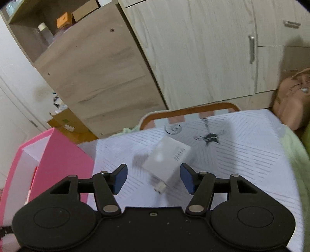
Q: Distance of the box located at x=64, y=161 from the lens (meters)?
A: Looks like 0.200 m.
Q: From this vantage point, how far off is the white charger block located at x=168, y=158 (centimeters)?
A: Approximately 18.7 cm.
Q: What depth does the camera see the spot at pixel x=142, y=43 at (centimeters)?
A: It's 38.2 cm away.
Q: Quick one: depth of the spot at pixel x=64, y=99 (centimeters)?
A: About 59.7 cm from the camera.
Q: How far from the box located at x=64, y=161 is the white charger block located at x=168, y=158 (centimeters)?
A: Around 16.5 cm, point to point.
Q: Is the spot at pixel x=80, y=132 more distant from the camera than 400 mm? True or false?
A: True
